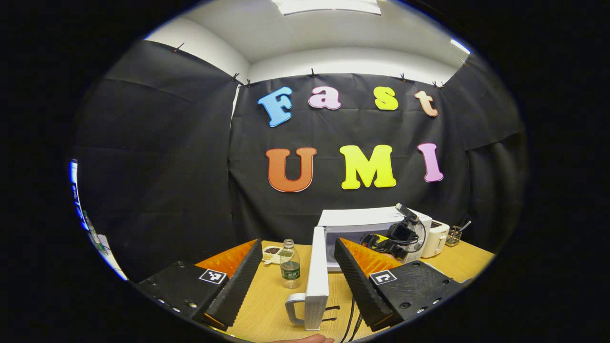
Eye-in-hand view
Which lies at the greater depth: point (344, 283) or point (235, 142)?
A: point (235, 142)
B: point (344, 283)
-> A
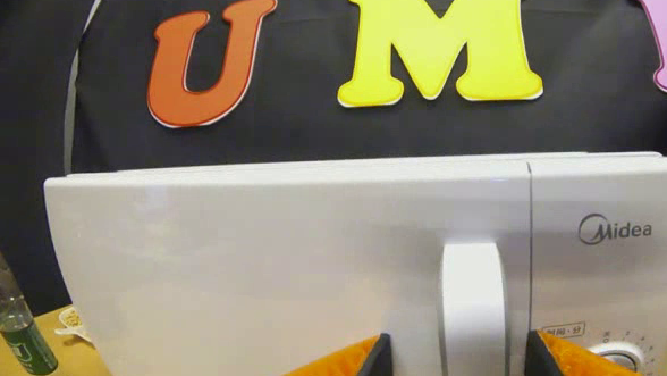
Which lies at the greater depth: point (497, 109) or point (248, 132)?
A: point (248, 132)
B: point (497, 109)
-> A
